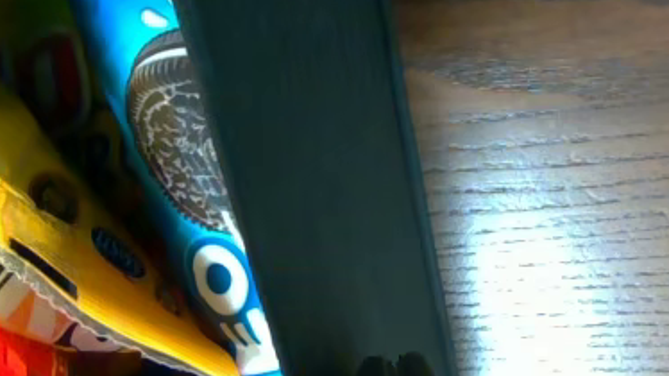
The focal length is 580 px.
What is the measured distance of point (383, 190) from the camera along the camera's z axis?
5.09 inches

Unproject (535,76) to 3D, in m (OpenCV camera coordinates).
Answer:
(0.046, -0.026, 0.129)

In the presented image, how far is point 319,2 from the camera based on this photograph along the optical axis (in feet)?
0.355

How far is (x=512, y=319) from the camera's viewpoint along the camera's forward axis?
0.155 metres

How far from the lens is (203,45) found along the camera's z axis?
81 mm

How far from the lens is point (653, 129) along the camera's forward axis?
12.5 cm

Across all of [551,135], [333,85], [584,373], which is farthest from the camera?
[584,373]

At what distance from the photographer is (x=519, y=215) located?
14.3 cm

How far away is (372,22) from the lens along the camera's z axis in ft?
0.420

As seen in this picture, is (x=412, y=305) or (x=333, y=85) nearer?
(x=333, y=85)

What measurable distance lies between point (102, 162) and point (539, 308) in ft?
0.400

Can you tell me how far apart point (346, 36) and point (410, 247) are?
0.053 metres

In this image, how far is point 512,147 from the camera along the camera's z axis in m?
0.137

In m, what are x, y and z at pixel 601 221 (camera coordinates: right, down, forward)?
(0.066, 0.008, 0.137)

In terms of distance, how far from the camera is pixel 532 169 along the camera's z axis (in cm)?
13.7

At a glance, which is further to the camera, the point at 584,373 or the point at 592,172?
the point at 584,373

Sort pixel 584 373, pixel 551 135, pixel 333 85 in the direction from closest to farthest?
pixel 333 85 < pixel 551 135 < pixel 584 373

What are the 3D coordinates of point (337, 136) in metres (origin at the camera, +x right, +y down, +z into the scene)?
(0.001, -0.010, 0.112)

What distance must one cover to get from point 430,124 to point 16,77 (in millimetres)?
102

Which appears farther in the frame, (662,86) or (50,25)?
(50,25)

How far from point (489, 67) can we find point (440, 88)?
0.040 feet

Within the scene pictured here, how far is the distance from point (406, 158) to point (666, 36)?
0.063 metres

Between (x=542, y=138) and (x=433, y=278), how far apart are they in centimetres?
4.6
